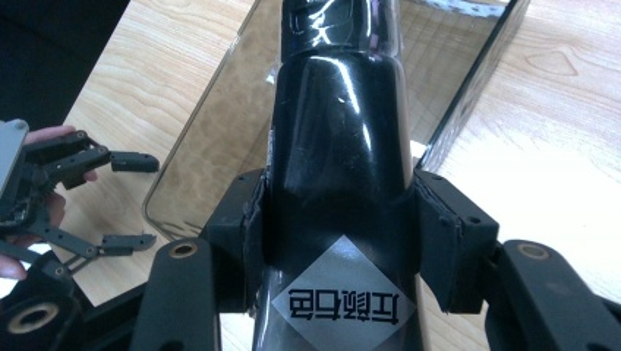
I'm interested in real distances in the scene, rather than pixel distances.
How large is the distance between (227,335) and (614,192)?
0.950 ft

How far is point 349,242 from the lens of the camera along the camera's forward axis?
0.259ft

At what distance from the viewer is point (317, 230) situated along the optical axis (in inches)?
3.17

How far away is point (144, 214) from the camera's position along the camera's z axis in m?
0.224

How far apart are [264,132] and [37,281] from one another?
0.665 feet

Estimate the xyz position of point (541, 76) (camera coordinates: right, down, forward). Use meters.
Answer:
(0.154, -0.066, 0.211)

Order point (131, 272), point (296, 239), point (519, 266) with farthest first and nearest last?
point (131, 272)
point (296, 239)
point (519, 266)

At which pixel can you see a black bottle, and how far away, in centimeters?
[337,132], 8.3 centimeters

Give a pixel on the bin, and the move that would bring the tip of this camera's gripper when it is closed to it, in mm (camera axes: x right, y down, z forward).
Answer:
[213, 132], offset (-84, -40, 135)

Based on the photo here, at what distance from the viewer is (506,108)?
0.216 metres

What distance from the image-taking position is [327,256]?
7.8 centimetres

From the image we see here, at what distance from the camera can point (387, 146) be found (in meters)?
0.084

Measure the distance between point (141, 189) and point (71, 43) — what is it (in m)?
0.947

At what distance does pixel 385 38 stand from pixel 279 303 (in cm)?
7.6

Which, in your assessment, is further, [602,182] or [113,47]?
[113,47]

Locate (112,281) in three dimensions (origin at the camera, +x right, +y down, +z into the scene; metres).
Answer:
(-0.206, 0.111, 0.329)

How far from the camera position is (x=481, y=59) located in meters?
0.154

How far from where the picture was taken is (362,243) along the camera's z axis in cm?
7.9
